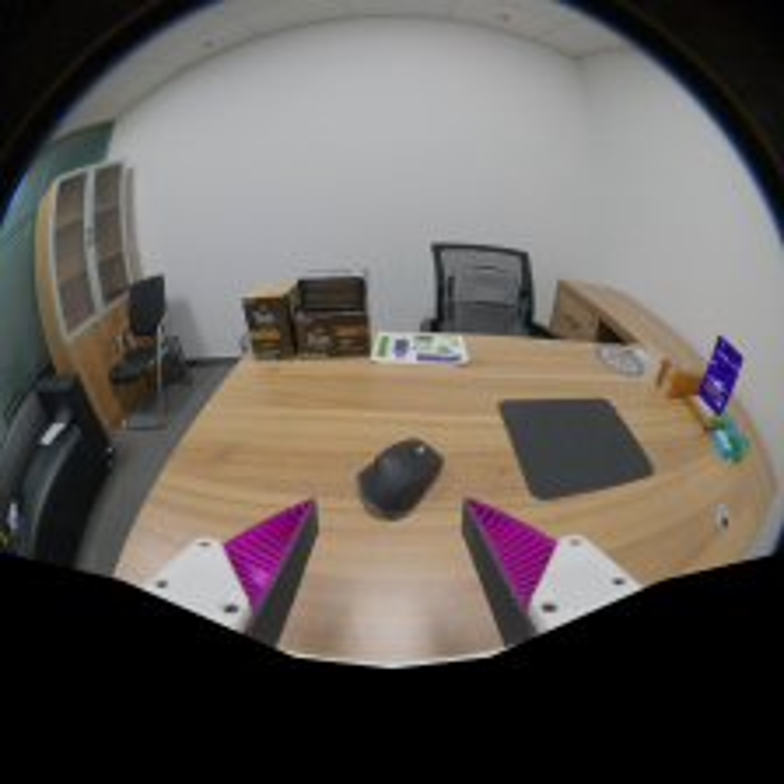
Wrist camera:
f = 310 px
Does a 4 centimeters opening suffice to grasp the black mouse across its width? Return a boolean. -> False
